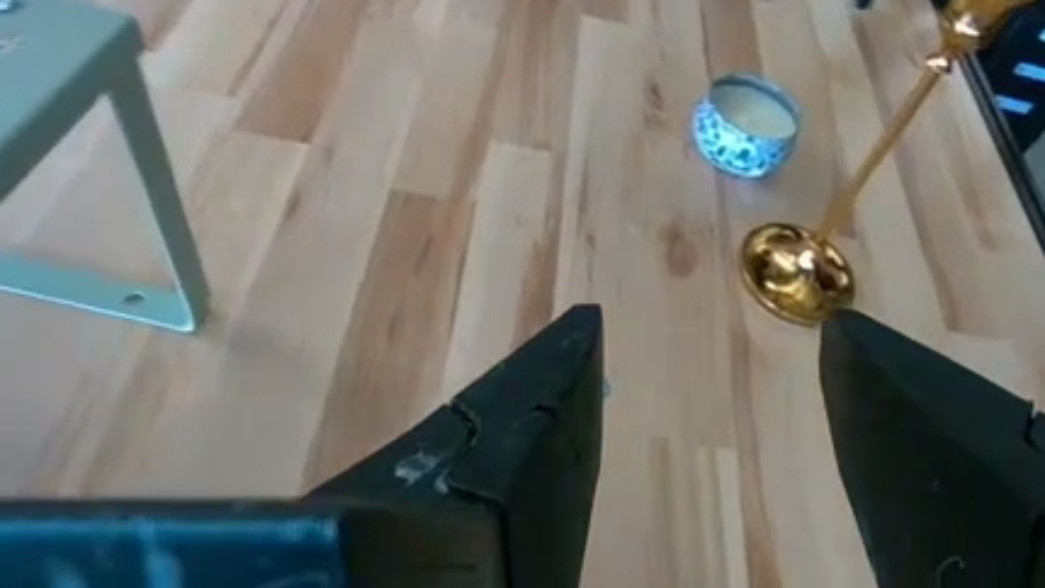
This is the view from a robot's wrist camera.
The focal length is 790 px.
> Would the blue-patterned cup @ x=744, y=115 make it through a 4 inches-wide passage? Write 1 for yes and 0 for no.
1
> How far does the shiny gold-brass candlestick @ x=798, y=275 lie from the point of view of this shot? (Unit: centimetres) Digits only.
42
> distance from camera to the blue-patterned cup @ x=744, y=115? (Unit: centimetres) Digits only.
48
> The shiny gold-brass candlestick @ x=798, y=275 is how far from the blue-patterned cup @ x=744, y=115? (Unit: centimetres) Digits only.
11
